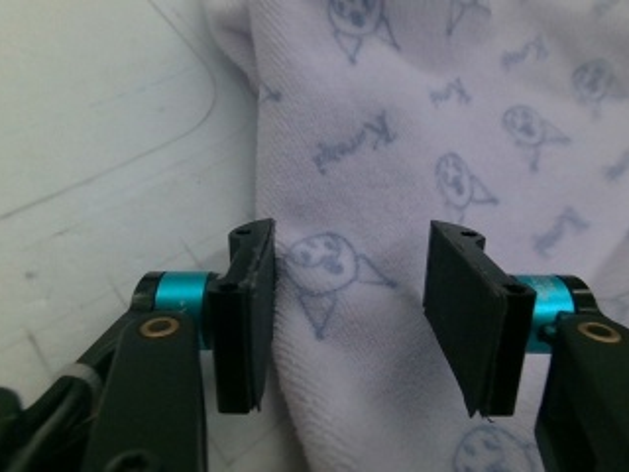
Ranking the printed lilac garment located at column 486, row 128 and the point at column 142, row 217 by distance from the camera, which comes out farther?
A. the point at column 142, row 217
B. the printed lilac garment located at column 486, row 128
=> B. the printed lilac garment located at column 486, row 128
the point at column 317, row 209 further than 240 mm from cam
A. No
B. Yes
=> A. No
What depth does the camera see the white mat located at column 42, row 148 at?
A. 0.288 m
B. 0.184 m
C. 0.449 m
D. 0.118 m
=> D. 0.118 m
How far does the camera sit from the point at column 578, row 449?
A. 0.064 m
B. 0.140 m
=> A. 0.064 m
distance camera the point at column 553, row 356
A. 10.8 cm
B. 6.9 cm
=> B. 6.9 cm
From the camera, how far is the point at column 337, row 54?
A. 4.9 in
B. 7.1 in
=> A. 4.9 in
